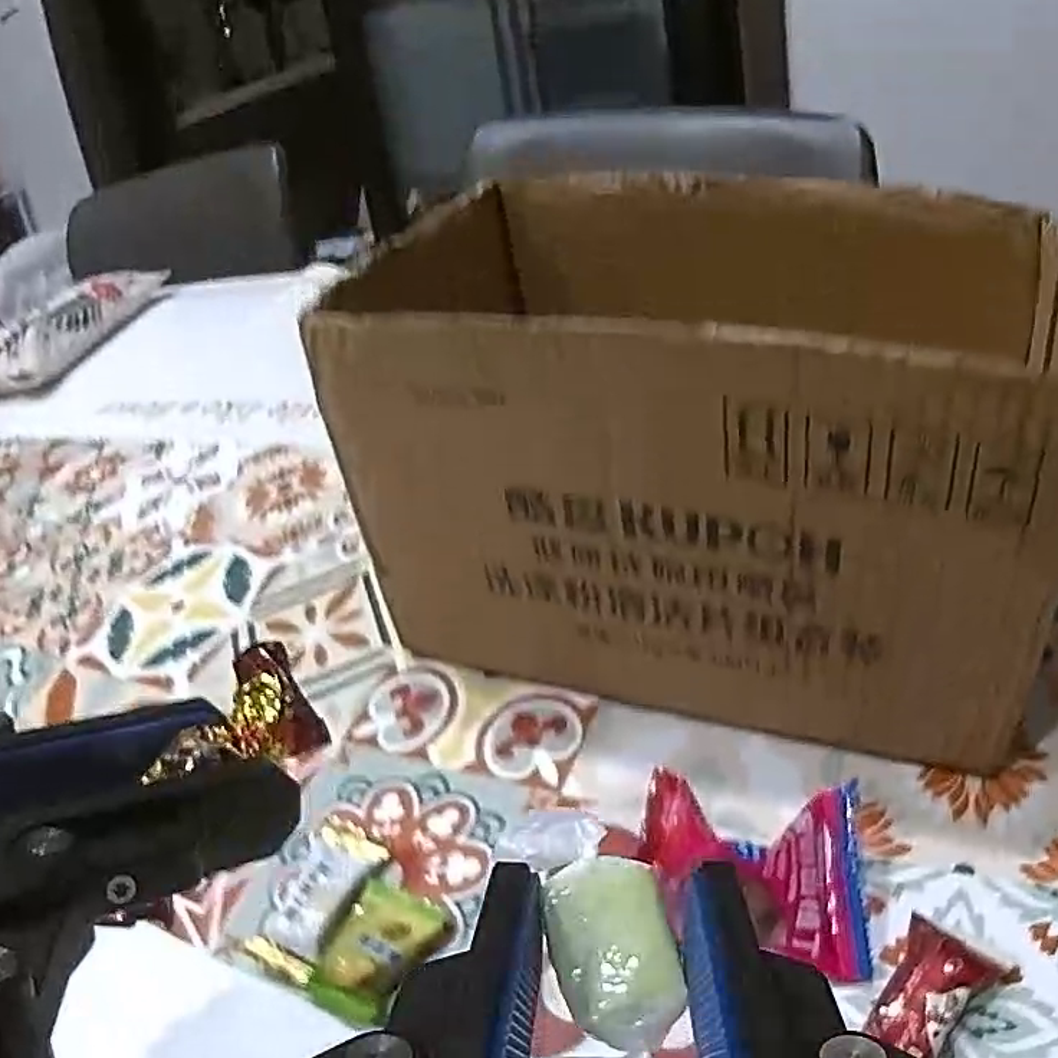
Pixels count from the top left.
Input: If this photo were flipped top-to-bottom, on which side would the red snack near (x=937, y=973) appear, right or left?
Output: right
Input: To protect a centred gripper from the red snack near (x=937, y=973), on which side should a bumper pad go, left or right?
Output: right
